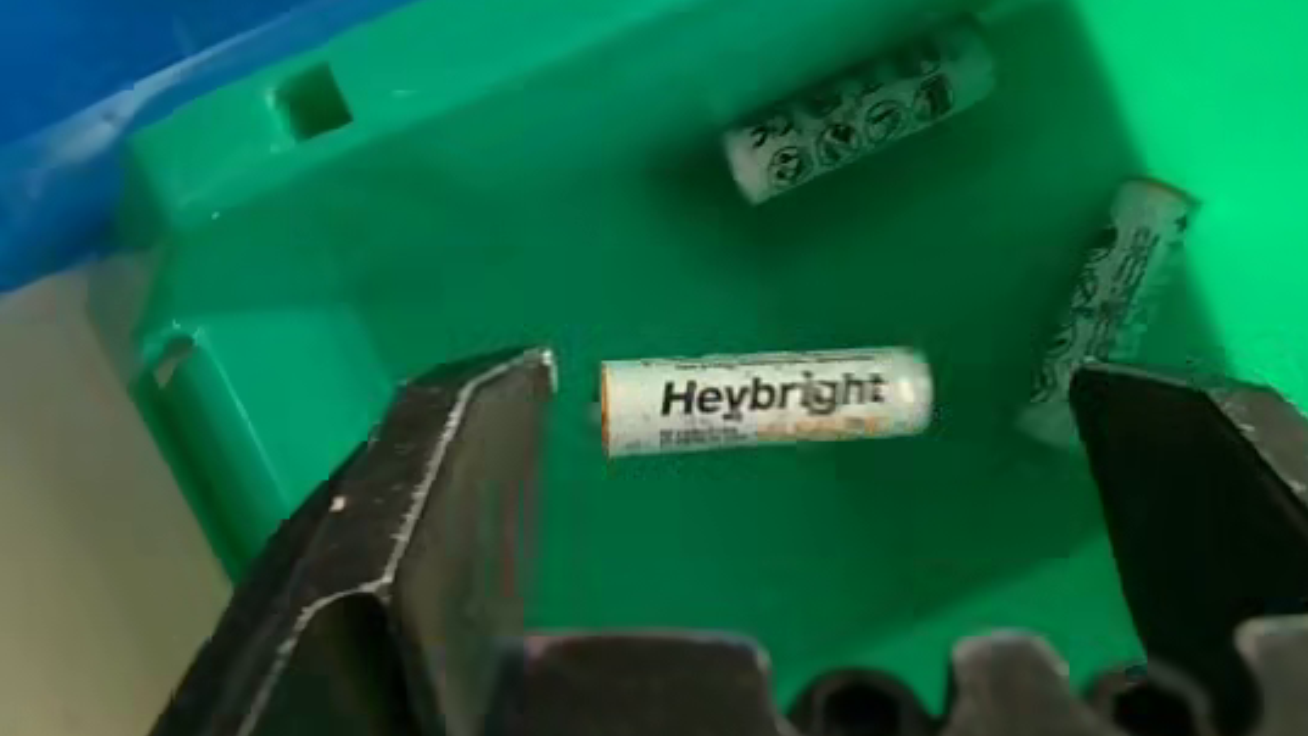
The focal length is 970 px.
[request] Need to know how long the battery at pixel (722, 400) is before moving on.
[reply] around 4.8 cm
[request] Can the hand, opened 2.6 cm, get around the battery at pixel (722, 400)? True or false?
[reply] true
[request] Find the distance between the battery at pixel (722, 400) and the camera.
[reply] around 14.0 cm
